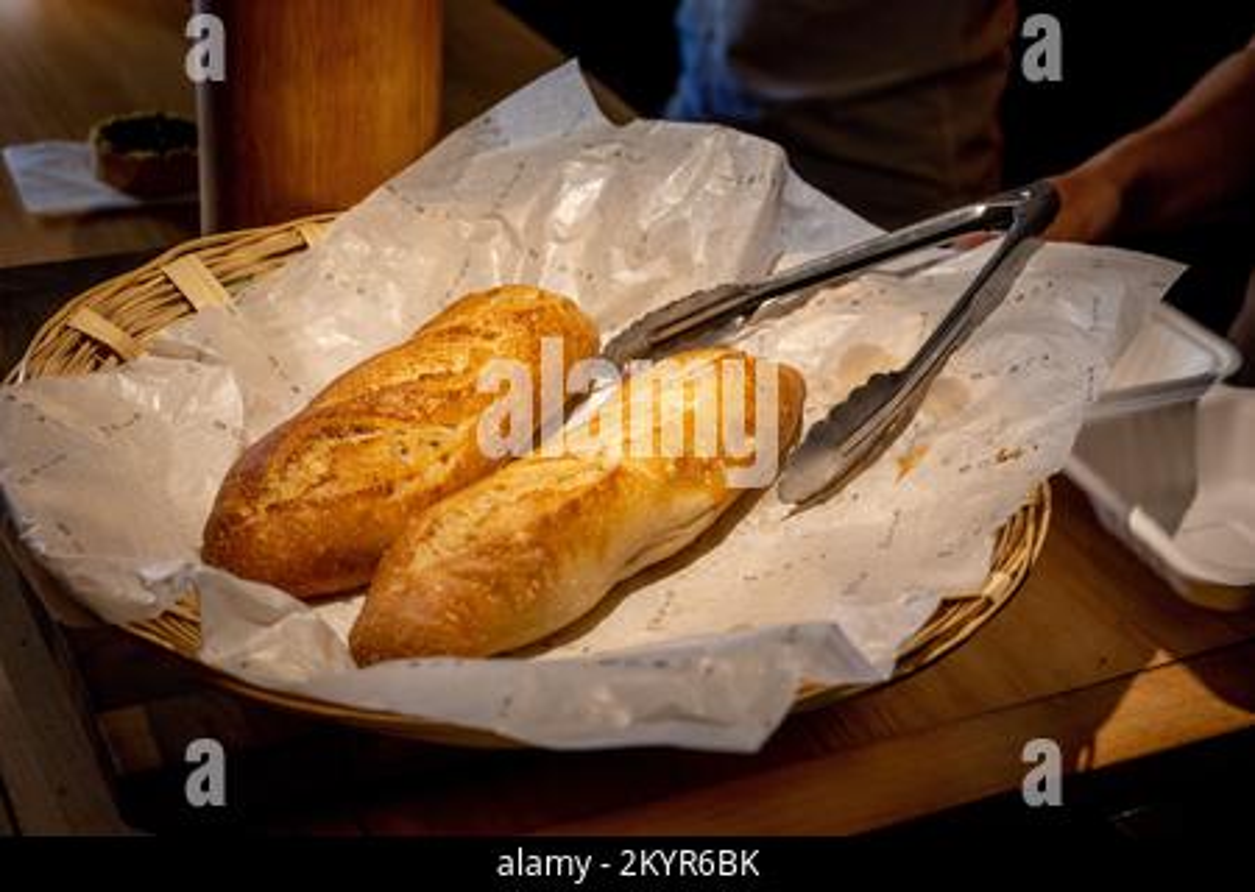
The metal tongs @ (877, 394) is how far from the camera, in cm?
Somewhere near 95.6 centimeters.
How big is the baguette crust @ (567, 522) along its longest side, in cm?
Probably 20.4 centimeters.
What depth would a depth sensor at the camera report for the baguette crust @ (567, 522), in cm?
Somewhere near 87.7 centimeters.
